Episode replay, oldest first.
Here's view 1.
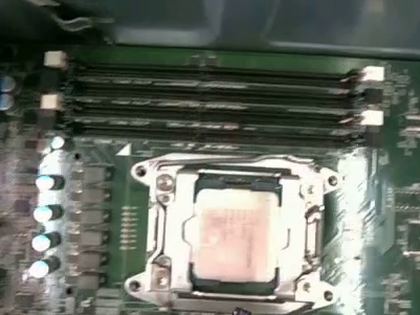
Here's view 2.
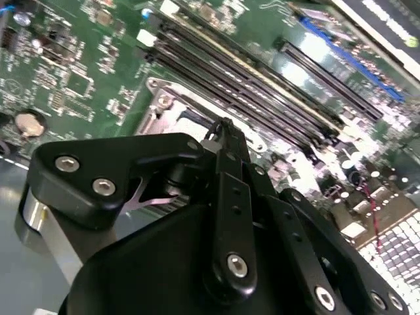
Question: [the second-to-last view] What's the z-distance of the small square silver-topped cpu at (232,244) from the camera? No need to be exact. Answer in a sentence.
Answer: It's roughly 0.20 m from the lens.

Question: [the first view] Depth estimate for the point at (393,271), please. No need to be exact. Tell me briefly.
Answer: Somewhere near 0.21 m.

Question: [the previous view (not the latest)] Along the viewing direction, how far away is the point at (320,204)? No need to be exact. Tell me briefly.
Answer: About 0.20 m from the camera.

